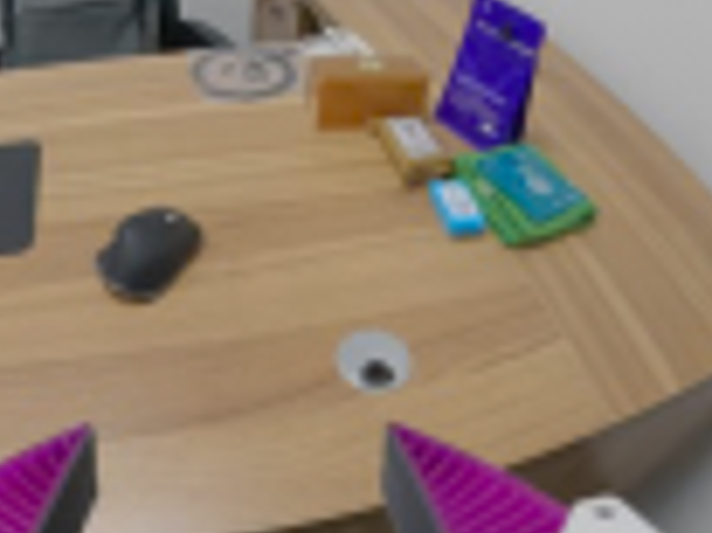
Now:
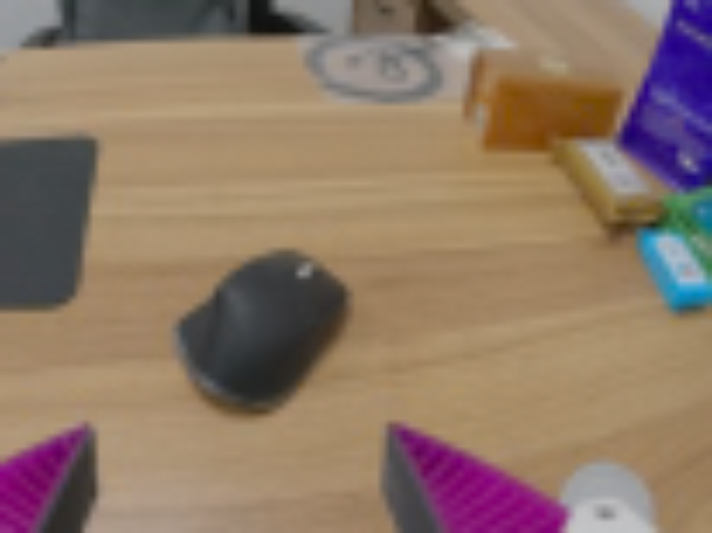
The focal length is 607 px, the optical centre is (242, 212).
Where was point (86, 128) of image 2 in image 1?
[32, 134]
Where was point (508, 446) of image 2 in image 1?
[303, 318]
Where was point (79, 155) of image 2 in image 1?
[28, 154]
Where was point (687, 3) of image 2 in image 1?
[484, 6]
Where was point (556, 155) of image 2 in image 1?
[373, 130]
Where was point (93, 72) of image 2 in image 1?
[33, 91]
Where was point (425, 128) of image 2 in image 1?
[274, 117]
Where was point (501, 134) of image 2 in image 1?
[327, 119]
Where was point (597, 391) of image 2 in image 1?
[375, 286]
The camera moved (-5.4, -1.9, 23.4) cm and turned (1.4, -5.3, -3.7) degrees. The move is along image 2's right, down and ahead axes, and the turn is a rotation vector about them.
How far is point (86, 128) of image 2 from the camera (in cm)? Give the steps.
Same point in image 1: (32, 134)
Lens distortion: too large to triangulate
Depth ≈ 56.2 cm
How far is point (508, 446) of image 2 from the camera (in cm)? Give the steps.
Same point in image 1: (303, 318)
Lens distortion: too large to triangulate
Depth ≈ 30.7 cm
